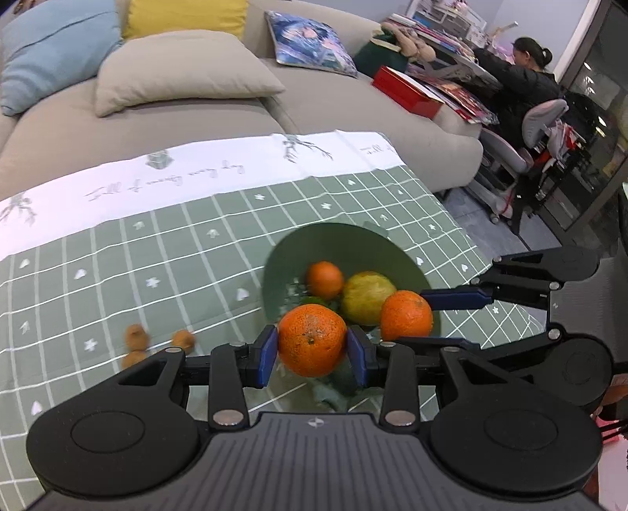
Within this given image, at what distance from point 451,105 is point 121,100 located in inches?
46.91

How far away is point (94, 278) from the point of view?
0.901 feet

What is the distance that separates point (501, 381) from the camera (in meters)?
0.07

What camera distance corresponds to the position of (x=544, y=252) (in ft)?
0.53

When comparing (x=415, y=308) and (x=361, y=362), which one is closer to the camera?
(x=361, y=362)

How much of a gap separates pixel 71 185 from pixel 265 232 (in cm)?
34.3

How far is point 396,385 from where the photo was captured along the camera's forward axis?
0.253 feet

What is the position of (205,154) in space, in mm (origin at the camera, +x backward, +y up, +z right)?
(-461, 188, -192)

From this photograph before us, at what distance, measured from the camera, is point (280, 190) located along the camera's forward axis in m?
0.46

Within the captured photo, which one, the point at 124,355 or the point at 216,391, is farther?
the point at 124,355

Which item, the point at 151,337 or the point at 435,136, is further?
the point at 435,136

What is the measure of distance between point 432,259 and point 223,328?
34.7 cm

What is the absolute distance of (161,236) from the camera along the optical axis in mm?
339

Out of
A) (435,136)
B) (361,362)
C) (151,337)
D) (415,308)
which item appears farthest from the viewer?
(435,136)

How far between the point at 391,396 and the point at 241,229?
0.35 m

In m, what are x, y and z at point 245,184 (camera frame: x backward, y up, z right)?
(-0.442, 0.124, -0.111)

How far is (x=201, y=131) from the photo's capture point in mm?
501

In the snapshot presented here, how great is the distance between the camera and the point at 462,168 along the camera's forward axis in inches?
43.31

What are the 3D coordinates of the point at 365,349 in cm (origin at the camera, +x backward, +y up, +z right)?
(-11.6, -3.6, 2.0)

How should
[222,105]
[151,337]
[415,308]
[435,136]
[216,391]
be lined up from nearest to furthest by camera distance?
[216,391] → [415,308] → [151,337] → [222,105] → [435,136]

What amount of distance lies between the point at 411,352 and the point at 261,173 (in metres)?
0.43

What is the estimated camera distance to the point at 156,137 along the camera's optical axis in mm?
454

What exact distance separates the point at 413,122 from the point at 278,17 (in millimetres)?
648
